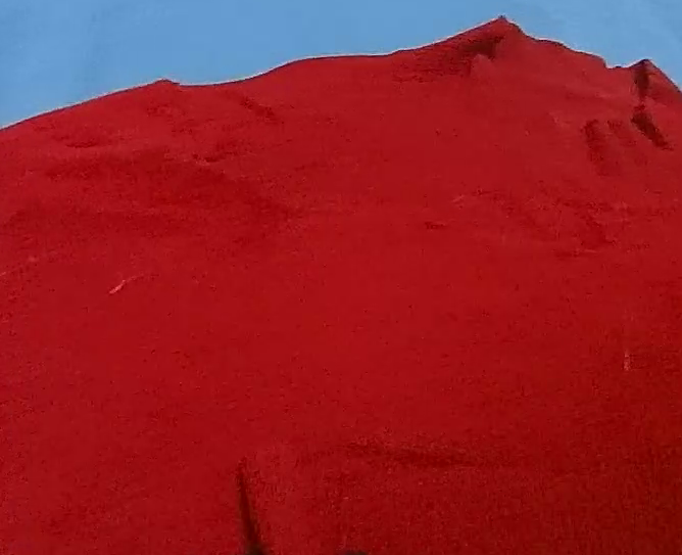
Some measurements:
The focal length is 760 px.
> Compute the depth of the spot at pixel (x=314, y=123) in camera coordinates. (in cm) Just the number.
23.9
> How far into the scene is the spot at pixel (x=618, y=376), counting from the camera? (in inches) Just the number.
7.8
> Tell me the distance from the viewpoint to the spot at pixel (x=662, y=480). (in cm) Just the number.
17.4
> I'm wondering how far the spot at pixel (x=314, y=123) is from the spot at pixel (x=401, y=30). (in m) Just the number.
0.081
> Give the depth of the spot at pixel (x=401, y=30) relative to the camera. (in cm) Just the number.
29.3
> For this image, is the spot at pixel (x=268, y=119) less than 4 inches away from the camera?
No
